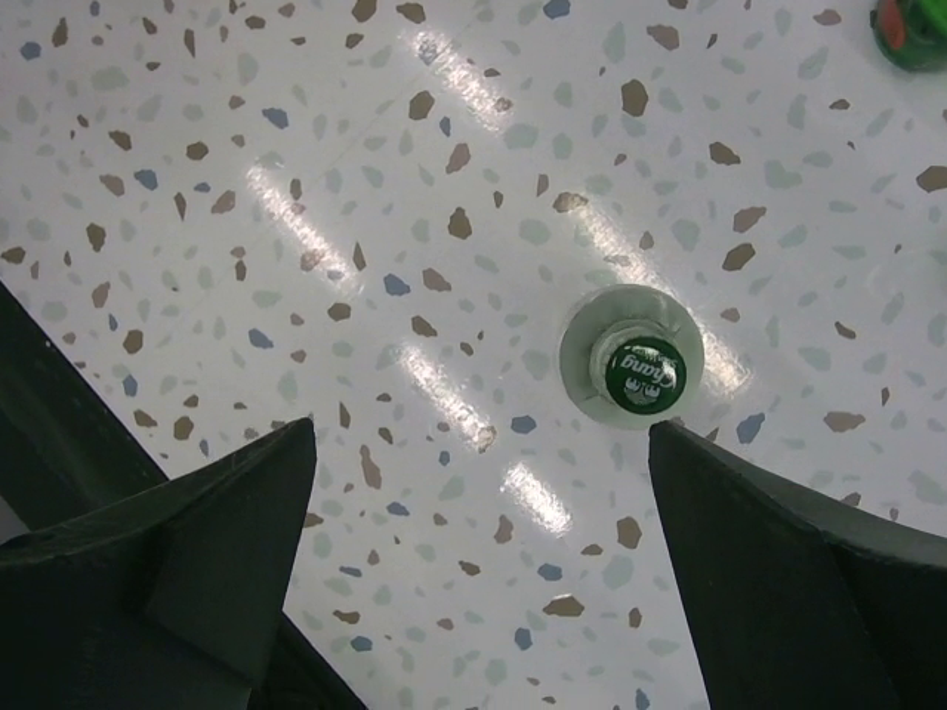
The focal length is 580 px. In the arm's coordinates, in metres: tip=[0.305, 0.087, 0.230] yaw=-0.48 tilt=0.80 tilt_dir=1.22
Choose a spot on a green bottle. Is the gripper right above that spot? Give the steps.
Green bottle: pixel (909, 25)
Spot straight below the gripper: (530, 363)
Gap right in the image ≈ 0.192 m
Gap up in the image ≈ 0.177 m
Image right, in the arm's axes = (cos(yaw), sin(yaw)) = (cos(-0.48), sin(-0.48)) = (0.887, -0.462)
Image up, in the arm's axes = (-sin(yaw), cos(yaw)) = (0.462, 0.887)
Move = gap right × image right + gap up × image up = 0.192 × (0.887, -0.462) + 0.177 × (0.462, 0.887) = (0.252, 0.068) m
Goal = tip + move = (0.305, 0.087) + (0.252, 0.068) = (0.557, 0.155) m
Distance to move = √(0.252² + 0.068²) = 0.261 m
Lined up (within 0.02 m)? 0.261 ≥ 0.02, so no
